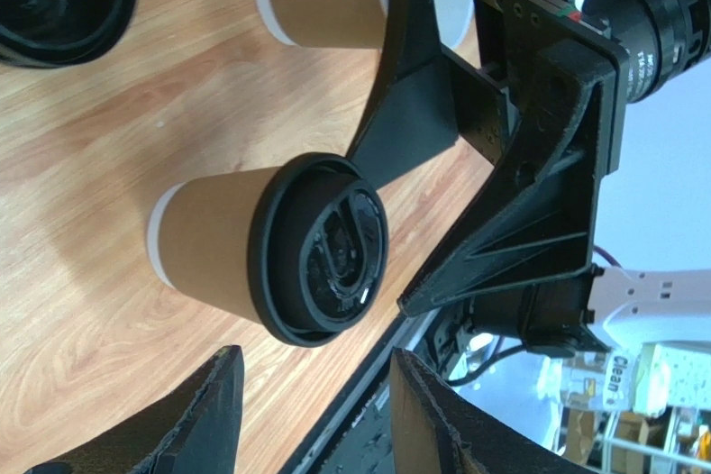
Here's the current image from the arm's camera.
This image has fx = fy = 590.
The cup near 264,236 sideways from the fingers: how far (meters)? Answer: Left 0.023 meters
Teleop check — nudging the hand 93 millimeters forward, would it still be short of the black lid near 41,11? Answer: Yep
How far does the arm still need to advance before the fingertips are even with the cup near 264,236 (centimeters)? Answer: 9.0 centimeters
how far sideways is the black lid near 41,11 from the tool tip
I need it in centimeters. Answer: Left 10.7 centimeters
